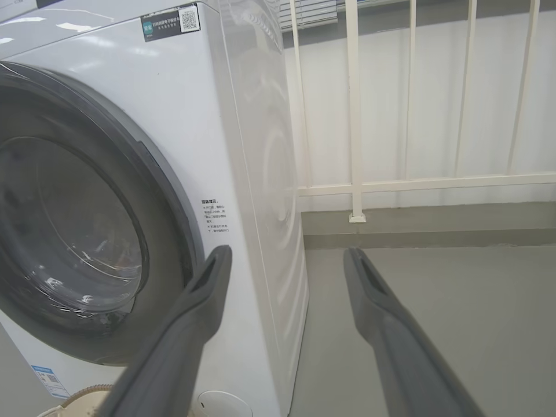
- What's farther from the viewpoint: point <366, 385> or point <540, 261>?
- Point <540, 261>
- What's the distance from my viewpoint to point <434, 289> in cm? A rough figure will do. Don't use digits.
- Eighty-eight centimetres
- farther from camera: point <105, 302> or point <456, 210>?
- Point <456, 210>
- Please report the distance between the lens and point <246, 348>. Report lengths in cm. A rough figure will do. Don't use digits.
- Forty-four centimetres
- the depth at point <488, 218> in cm? A rough figure will do. Don't use digits.
- One hundred thirteen centimetres
